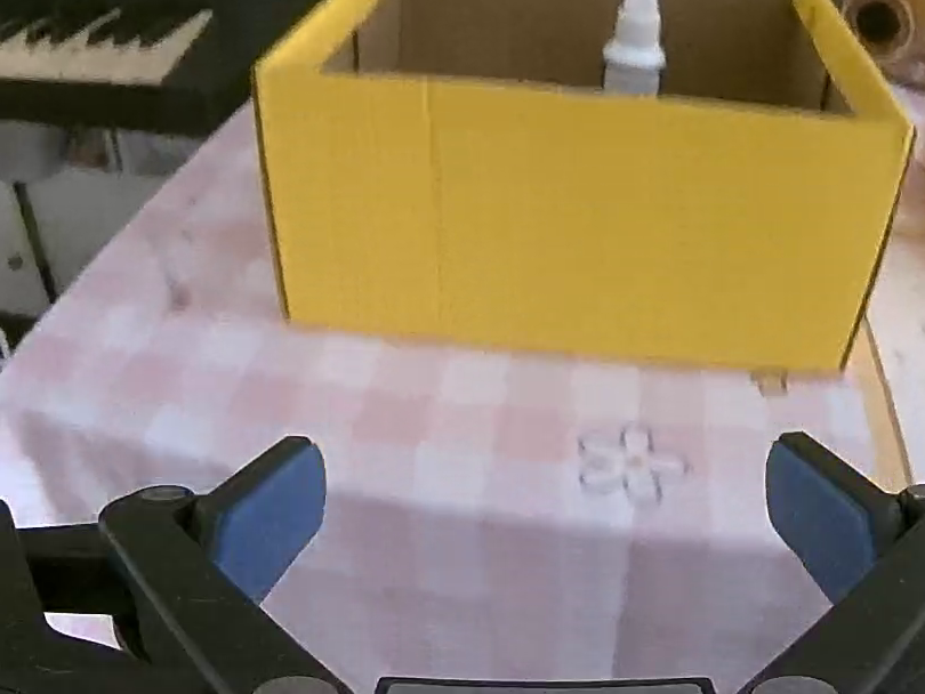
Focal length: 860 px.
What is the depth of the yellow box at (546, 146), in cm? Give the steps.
Real size ≈ 23.6 cm
Opposite edges: (258, 122), (902, 177)
Size in the image = sqrt((902 - 258)^2 + (177 - 122)^2) = 646 px
Distance from the camera = focal length * real size / size in the image = 860 * 23.6 / 646 = 31.4 cm
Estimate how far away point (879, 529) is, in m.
0.099
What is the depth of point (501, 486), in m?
0.291
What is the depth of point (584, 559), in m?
0.285
